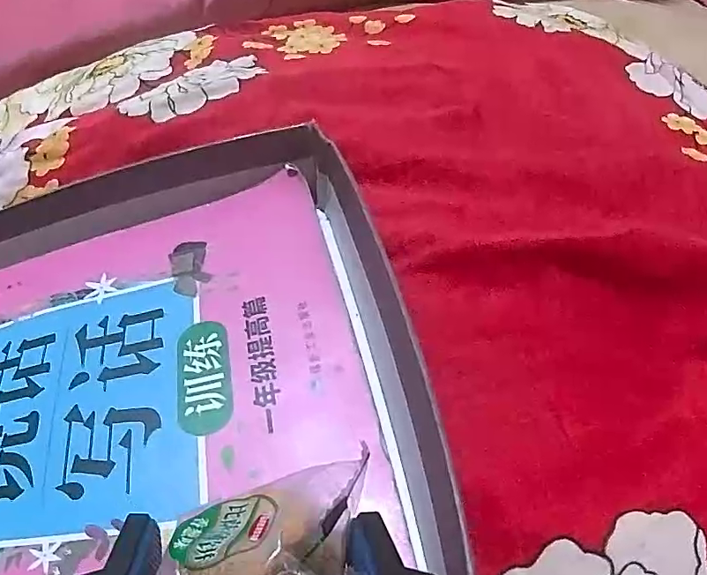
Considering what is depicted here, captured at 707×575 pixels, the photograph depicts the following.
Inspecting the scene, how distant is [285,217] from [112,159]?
14.7 centimetres

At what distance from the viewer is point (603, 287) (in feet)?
0.649

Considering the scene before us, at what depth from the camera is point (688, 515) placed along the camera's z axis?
12.3cm

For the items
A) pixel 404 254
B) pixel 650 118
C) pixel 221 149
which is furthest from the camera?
pixel 650 118

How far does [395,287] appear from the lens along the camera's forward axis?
0.167m

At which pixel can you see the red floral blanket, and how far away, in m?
(658, 299), 0.195 m

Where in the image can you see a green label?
[235, 528]

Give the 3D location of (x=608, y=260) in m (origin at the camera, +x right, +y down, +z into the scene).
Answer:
(0.103, -0.014, 0.201)

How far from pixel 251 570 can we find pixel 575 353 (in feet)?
0.436

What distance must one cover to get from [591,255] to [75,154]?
308 millimetres

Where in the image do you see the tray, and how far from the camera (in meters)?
(402, 335), 0.160 meters

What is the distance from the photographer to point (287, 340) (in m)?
0.192

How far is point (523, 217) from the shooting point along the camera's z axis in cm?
22.2

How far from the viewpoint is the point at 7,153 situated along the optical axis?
33.3cm

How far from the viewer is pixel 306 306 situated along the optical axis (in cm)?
20.2

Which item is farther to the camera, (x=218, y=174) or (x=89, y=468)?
(x=218, y=174)

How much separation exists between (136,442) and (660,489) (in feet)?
0.556

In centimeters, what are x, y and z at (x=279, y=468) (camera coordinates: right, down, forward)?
(-2.2, 5.4, 15.5)

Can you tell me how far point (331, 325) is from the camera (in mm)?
195

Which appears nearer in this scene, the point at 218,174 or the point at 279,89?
the point at 218,174
